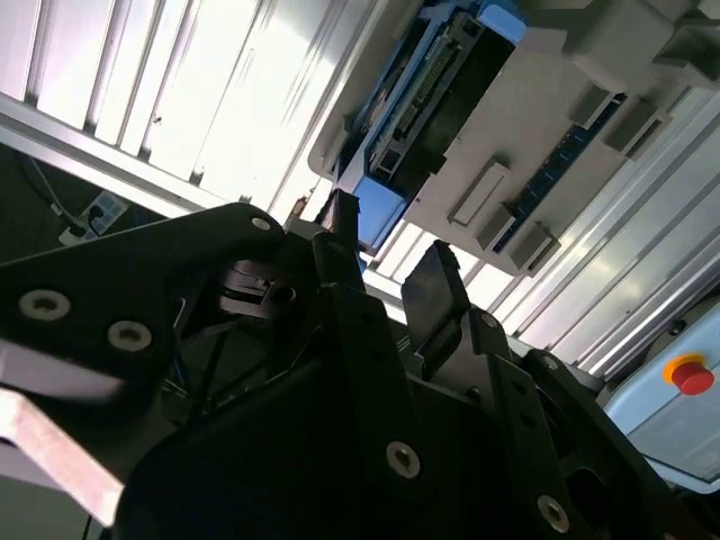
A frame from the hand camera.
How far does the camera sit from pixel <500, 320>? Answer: 41.9 cm
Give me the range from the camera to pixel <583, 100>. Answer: 31.1 cm
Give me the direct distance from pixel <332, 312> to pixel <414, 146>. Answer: 10.8 cm
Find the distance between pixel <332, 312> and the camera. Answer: 9.0 cm
